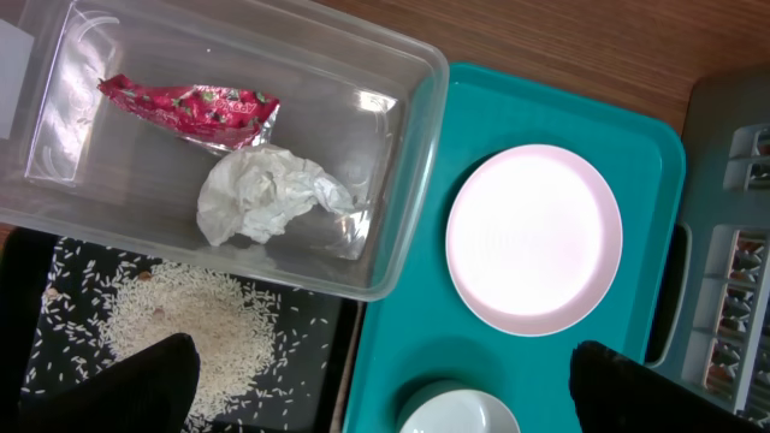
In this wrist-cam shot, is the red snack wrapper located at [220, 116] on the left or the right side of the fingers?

left

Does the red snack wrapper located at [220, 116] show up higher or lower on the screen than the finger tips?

higher

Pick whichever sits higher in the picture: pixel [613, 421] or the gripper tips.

the gripper tips

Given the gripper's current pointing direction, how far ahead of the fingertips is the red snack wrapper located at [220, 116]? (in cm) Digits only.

25.9

